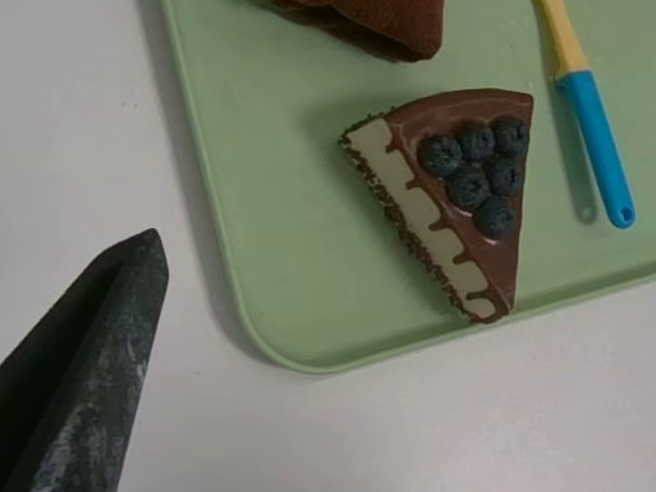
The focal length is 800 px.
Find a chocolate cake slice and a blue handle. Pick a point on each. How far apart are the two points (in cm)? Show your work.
Chocolate cake slice: pixel (434, 151), depth ≈ 29.6 cm
Blue handle: pixel (578, 86), depth ≈ 37.3 cm
Gap across the image ≈ 8.3 cm
Depth gap = 37.3 - 29.6 = 7.7 cm
Distance = sqrt(gap across the image^2 + depth gap^2) = sqrt(8.3^2 + 7.7^2) = 11.3 cm
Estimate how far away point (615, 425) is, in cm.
38.1
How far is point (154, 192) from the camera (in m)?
0.30
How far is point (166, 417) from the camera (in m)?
0.30
